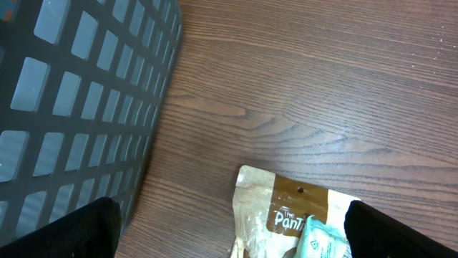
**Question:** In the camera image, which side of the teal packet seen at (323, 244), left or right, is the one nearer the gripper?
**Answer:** Left.

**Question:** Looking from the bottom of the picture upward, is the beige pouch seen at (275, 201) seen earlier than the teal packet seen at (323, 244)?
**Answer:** No.

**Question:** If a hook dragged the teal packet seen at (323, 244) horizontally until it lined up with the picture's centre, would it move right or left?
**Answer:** Left.

